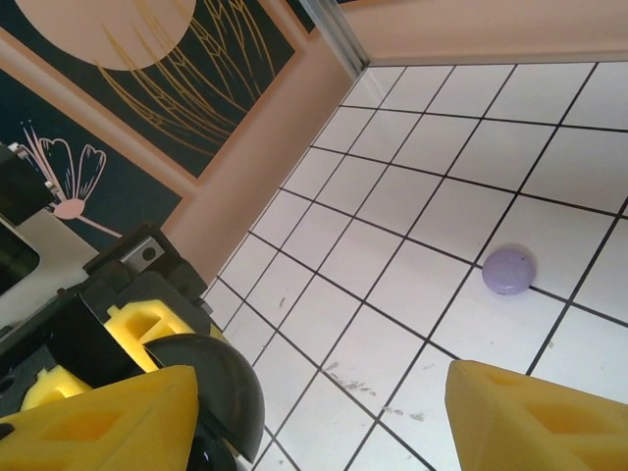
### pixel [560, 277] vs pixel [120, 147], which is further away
Of the two, pixel [560, 277] and pixel [120, 147], the farther is pixel [120, 147].

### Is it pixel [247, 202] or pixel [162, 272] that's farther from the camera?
Out of pixel [247, 202] and pixel [162, 272], the one further from the camera is pixel [247, 202].

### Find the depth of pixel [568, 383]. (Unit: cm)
The distance between the lens and pixel [568, 383] is 33.1 cm.

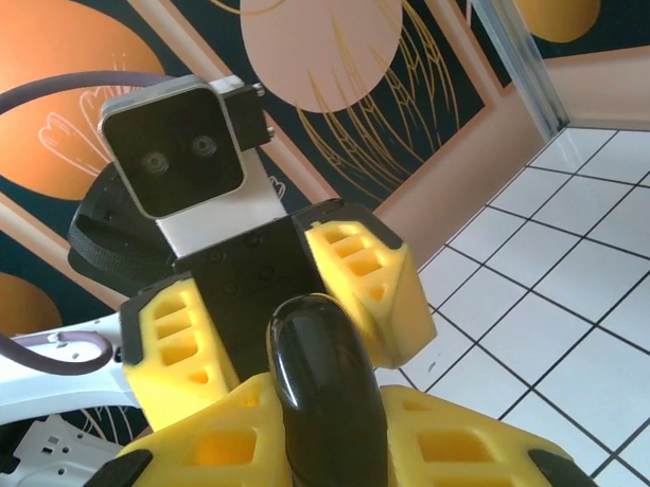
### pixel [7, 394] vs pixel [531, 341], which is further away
Of the two, pixel [7, 394] and pixel [531, 341], the farther is pixel [531, 341].

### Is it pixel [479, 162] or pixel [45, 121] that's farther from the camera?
Out of pixel [479, 162] and pixel [45, 121], the one further from the camera is pixel [479, 162].

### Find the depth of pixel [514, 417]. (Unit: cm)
The distance between the lens and pixel [514, 417] is 44.5 cm.

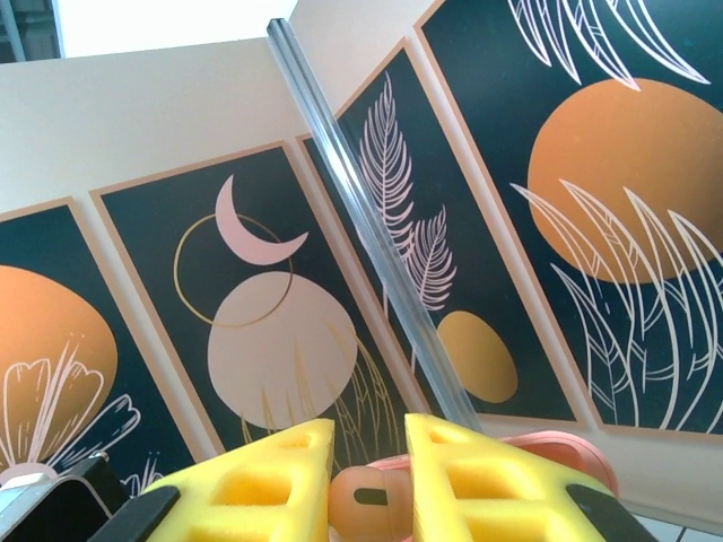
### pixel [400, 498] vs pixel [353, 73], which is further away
Of the two, pixel [400, 498] and pixel [353, 73], the farther is pixel [353, 73].

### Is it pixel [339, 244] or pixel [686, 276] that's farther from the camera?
Out of pixel [339, 244] and pixel [686, 276], the one further from the camera is pixel [339, 244].

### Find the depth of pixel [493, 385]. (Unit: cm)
The distance between the lens and pixel [493, 385] is 77.9 cm.

